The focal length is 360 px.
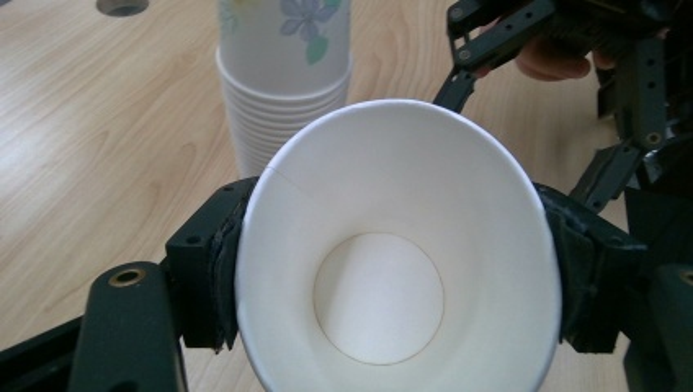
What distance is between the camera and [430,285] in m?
0.102

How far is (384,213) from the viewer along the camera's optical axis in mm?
104

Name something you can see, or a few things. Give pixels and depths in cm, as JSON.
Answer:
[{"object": "white paper cup", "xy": [393, 252], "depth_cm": 10.8}]

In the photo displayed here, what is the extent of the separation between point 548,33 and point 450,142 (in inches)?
5.43

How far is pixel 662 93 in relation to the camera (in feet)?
0.507

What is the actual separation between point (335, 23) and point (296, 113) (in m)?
0.047

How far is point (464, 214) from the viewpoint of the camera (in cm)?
9.2

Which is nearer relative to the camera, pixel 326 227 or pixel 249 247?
pixel 249 247

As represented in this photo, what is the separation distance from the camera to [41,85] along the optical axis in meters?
0.292

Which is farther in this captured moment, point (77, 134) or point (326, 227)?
point (77, 134)

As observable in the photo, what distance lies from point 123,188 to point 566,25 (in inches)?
11.24

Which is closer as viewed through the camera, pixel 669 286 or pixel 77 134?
pixel 669 286

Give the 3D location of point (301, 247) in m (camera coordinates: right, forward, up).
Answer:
(-0.011, 0.094, -0.014)

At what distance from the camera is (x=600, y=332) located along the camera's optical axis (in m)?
0.068

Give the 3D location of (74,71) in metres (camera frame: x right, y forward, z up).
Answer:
(-0.235, 0.305, 0.108)

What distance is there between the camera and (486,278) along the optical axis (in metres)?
0.089

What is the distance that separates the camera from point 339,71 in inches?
7.04
